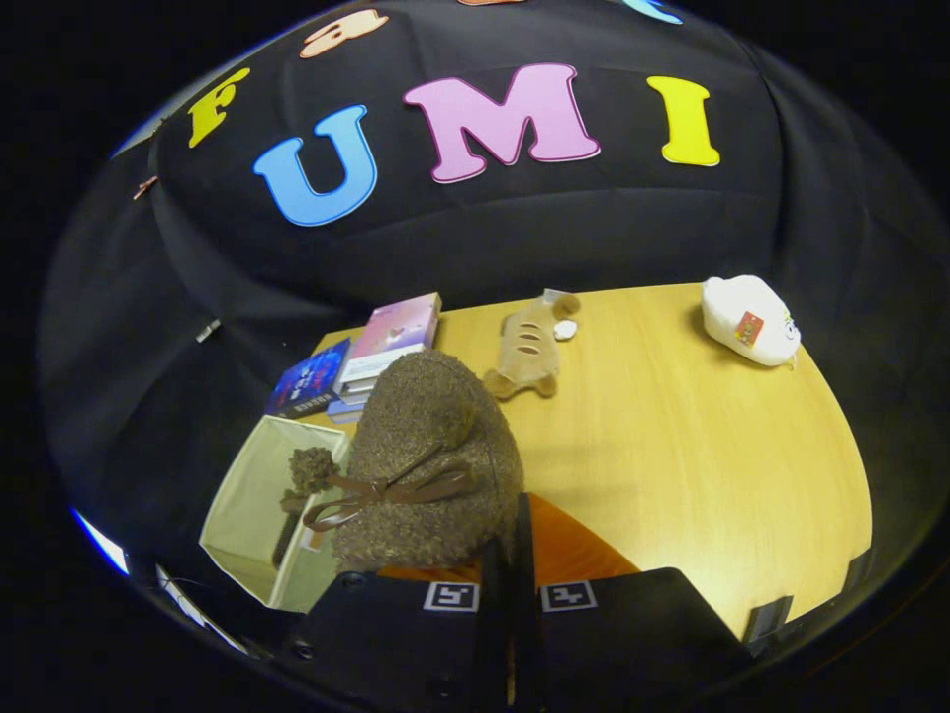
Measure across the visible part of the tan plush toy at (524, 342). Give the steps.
Real span ≈ 9.8 cm
Endpoints: (500, 336), (557, 352)
Apparent span = √((557 - 500)² + (352 - 336)²) = 59 px
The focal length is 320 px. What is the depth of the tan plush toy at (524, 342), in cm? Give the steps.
Depth = focal length × real span / apparent span = 320 × 9.8 / 59 = 53.2 cm
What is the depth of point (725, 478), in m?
0.32
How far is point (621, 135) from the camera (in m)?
0.47
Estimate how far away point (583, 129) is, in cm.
46.7
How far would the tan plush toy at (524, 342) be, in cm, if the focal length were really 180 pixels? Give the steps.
Depth = focal length × real span / apparent span = 180 × 9.8 / 59 = 29.9 cm
